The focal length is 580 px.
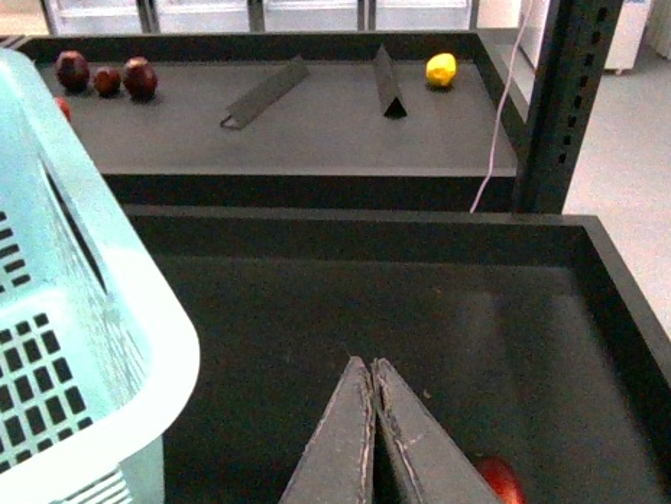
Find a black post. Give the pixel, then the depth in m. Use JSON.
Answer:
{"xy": [596, 41], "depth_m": 0.636}

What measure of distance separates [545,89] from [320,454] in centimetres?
71.9

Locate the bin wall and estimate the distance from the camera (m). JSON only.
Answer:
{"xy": [668, 359], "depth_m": 0.567}

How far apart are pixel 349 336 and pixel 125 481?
449 mm

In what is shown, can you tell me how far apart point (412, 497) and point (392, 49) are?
1.434 m

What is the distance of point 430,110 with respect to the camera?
117.0cm

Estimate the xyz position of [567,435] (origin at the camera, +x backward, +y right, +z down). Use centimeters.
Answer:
(-57.3, 23.0, 18.1)

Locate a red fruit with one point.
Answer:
[505,487]

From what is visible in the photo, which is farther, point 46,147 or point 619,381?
point 619,381

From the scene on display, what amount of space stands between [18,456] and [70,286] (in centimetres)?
11.6

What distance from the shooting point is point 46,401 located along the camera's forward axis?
0.391 m

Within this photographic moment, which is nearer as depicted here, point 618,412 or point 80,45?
point 618,412

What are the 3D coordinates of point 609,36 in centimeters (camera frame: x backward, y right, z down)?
(-63.4, 30.1, -23.6)

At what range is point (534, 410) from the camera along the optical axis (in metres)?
0.597

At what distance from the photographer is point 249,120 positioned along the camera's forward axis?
1.154 meters

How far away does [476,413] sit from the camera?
595 mm

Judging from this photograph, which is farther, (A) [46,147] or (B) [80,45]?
(B) [80,45]

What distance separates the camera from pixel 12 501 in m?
0.169

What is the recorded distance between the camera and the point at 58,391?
38.5cm

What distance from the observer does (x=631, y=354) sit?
61.3 centimetres
